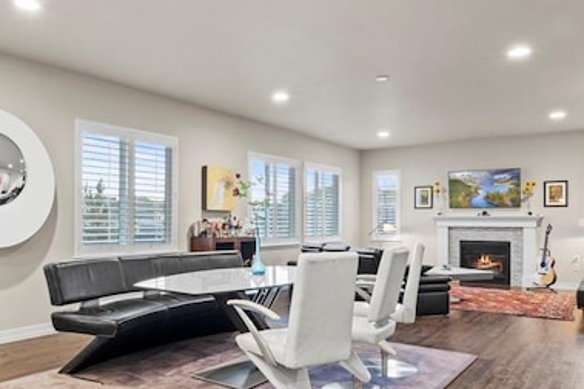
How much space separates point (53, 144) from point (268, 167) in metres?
4.03

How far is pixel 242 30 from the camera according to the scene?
14.3 ft

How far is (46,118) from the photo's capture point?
198 inches

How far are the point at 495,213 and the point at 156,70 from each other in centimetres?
730

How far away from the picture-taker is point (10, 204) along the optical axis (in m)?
4.51

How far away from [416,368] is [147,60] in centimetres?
372

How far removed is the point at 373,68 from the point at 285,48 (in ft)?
3.73

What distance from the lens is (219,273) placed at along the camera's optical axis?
4.24m

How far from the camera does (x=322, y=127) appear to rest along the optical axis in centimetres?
882

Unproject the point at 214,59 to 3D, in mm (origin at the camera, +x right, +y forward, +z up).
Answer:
(-775, 5091, 1326)

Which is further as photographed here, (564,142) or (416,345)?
(564,142)

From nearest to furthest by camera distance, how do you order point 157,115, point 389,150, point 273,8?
point 273,8 → point 157,115 → point 389,150

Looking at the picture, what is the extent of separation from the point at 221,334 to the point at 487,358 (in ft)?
7.85

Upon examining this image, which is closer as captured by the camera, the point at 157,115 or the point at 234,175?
the point at 157,115

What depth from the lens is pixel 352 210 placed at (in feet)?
36.6

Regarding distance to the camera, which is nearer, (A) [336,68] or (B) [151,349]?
(B) [151,349]

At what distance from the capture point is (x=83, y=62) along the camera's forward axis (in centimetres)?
502

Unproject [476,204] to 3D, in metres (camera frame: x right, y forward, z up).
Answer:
(3.48, 10.38, -0.21)

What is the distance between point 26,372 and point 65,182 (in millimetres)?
2149

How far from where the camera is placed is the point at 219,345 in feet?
15.1

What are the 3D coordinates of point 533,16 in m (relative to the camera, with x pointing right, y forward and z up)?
(1.82, 4.29, 1.36)

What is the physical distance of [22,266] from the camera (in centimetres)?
470

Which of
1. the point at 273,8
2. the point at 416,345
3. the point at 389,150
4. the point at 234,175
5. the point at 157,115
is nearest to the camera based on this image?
the point at 273,8
